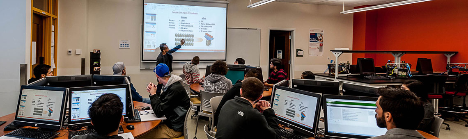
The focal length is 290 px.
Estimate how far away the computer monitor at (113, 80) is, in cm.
312.3
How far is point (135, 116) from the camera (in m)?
2.67
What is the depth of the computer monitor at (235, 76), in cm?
553.5
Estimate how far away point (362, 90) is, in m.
2.51
